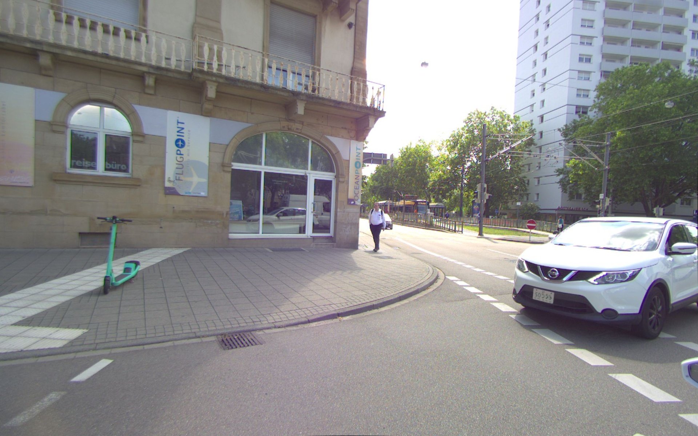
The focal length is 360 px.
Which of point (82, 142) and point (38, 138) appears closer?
point (38, 138)

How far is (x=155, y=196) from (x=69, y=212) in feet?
6.19

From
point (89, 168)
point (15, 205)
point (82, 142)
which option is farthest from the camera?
point (82, 142)

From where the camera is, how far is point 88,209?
9.00m

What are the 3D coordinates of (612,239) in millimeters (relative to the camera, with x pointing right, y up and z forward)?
(4813, -328, 6622)

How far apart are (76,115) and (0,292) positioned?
5595mm

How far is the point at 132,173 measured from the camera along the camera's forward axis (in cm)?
942

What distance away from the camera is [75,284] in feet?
19.0

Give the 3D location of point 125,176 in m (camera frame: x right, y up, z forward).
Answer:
(-5.86, 1.09, 9.28)

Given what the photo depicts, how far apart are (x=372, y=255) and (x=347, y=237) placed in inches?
75.1

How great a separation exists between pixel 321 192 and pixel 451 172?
56.5 metres

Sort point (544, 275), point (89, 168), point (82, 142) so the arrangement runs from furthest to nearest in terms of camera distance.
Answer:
point (82, 142)
point (89, 168)
point (544, 275)

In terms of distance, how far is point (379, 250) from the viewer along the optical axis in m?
12.7

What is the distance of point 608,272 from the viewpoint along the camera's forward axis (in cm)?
483

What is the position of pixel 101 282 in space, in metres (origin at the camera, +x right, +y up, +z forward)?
(-3.80, -0.90, 5.44)

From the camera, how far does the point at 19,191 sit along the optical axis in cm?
832

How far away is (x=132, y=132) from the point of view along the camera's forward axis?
938cm

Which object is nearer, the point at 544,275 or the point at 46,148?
the point at 544,275

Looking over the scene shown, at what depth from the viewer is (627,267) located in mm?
4814

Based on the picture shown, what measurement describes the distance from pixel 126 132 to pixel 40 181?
2213 mm

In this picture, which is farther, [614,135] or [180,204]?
[614,135]

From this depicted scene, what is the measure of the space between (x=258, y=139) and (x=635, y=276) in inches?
390

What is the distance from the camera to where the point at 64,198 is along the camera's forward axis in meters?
8.74
